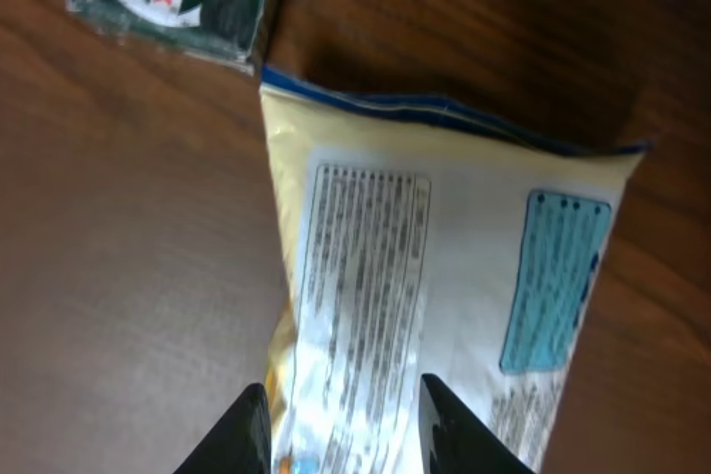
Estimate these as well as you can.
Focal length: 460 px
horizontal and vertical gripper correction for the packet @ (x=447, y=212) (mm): right 35, up 24
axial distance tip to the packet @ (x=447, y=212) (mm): 61
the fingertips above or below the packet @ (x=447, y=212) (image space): below
